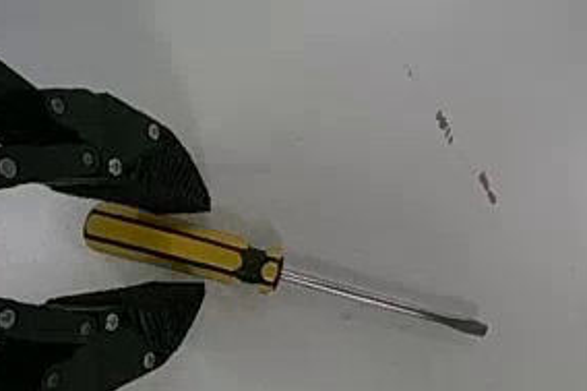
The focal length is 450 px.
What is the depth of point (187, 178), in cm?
16.2
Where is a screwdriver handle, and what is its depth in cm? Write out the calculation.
Position in the image: (133, 234)
Edge pixels: (88, 223), (280, 271)
Apparent size = √((280 - 88)² + (271 - 223)²) = 198 px
Real size ≈ 7.5 cm
Depth = focal length × real size / apparent size = 450 × 7.5 / 198 = 17.0 cm
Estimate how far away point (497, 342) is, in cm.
21.5
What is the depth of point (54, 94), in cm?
11.4
